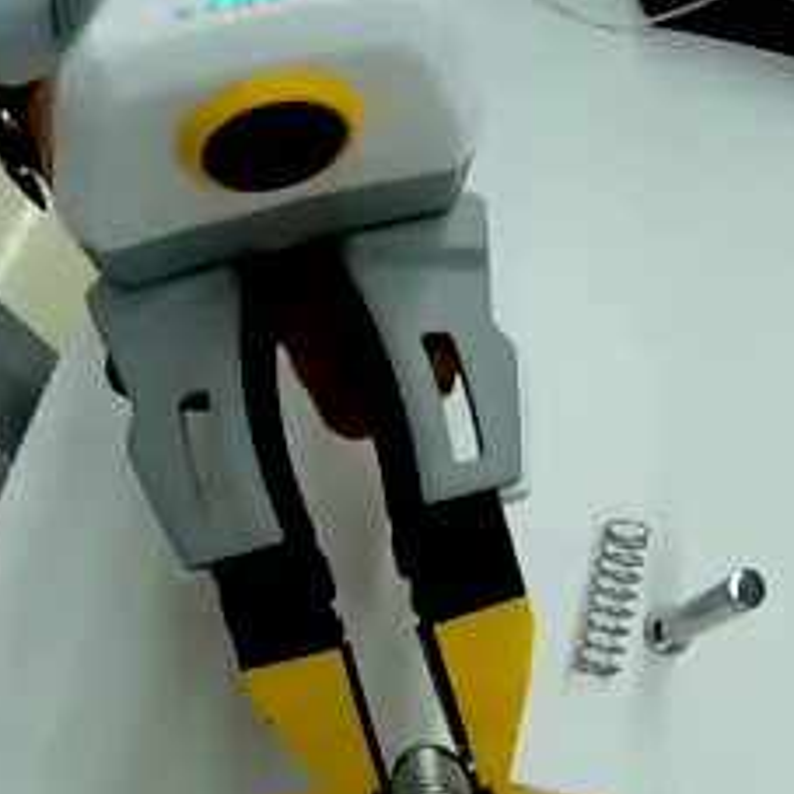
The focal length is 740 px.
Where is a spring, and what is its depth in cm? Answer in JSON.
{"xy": [610, 610], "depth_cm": 23.4}
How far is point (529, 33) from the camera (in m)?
0.379
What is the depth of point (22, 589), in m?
0.219
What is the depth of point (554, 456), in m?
0.259
